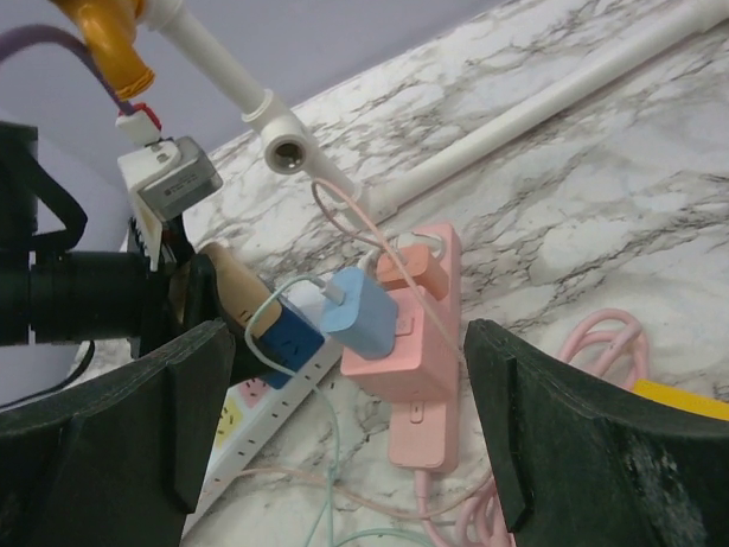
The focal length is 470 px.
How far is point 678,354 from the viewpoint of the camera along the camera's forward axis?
0.28 meters

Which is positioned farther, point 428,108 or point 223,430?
point 428,108

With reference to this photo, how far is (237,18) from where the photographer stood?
2.051 ft

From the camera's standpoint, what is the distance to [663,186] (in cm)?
34.3

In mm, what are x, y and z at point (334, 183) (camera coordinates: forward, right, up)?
(431, -27, 83)

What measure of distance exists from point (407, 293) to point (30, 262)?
0.728ft

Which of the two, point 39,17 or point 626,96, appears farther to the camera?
point 39,17

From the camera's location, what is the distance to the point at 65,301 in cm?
26.2

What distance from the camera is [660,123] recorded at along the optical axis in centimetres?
36.9

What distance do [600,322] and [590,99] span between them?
22.1 cm

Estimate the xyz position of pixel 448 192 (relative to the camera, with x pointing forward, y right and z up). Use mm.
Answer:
(459, 83, 79)

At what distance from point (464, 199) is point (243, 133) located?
0.48 metres

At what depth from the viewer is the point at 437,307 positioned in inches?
12.65

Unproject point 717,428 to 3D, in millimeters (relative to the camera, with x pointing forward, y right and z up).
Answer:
(63, 48, -21)

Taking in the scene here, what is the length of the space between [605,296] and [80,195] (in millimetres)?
878

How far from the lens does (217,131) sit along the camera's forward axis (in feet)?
2.59

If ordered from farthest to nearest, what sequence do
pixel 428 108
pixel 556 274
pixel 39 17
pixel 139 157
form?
pixel 39 17
pixel 428 108
pixel 556 274
pixel 139 157

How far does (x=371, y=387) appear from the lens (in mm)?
315

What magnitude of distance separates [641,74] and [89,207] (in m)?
0.88

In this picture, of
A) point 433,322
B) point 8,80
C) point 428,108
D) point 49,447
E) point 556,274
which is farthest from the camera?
point 8,80

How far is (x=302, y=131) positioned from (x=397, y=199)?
13.1cm

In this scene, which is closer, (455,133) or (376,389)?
(376,389)

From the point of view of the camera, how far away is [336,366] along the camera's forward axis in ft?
1.40
